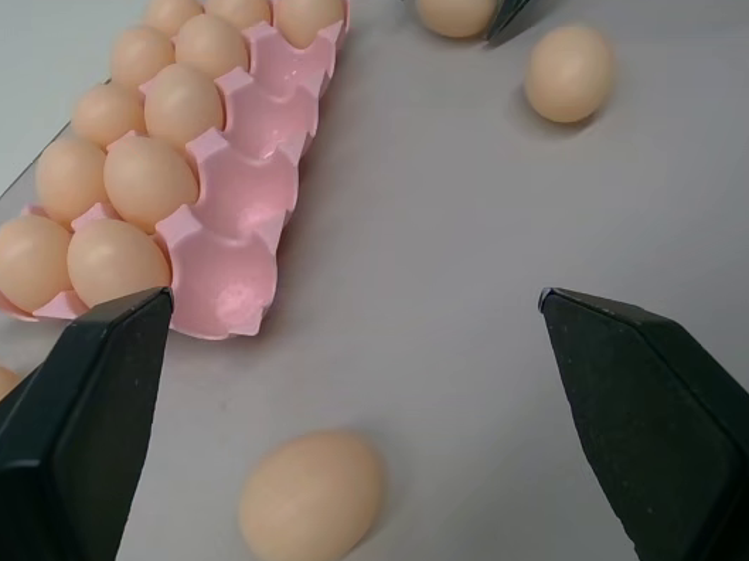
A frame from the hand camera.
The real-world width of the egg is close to 4.8cm.
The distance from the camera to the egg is 16.1cm.
